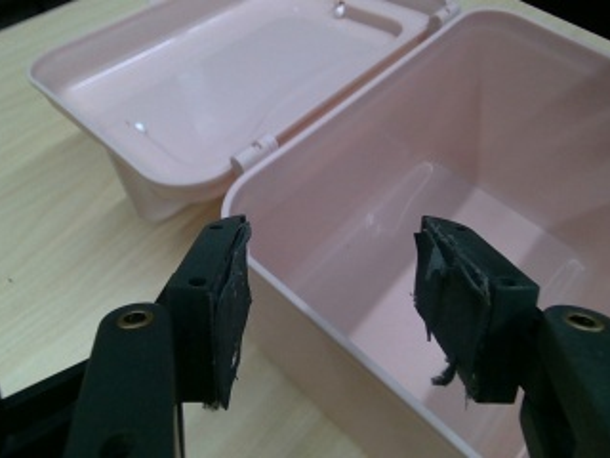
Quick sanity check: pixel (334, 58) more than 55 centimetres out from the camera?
nope

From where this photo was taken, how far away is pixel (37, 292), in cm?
26.1 centimetres

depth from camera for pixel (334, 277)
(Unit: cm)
28.0 centimetres

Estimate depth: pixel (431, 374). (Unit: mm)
249 millimetres

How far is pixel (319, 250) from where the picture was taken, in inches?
11.4 inches

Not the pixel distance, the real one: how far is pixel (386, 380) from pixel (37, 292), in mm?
240 millimetres

